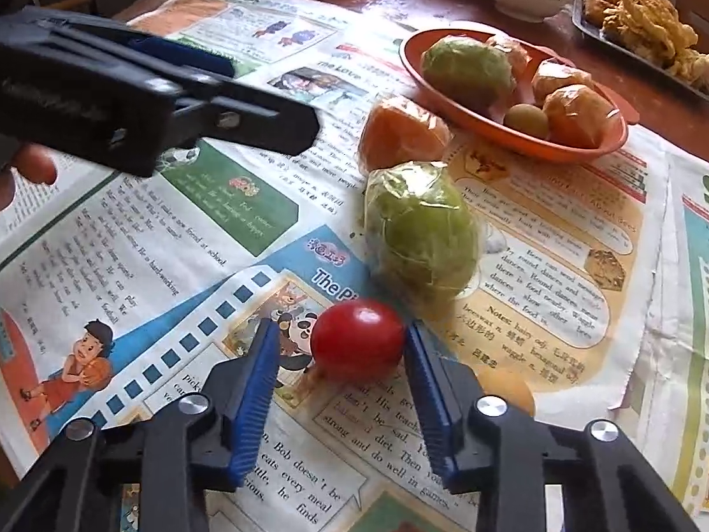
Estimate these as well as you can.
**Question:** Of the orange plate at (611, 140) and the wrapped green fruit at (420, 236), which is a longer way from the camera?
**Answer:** The farther one is the orange plate.

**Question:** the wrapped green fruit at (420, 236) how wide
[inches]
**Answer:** Looks like 1.7 in.

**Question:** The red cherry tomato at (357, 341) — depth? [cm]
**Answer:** Looks like 11.5 cm.

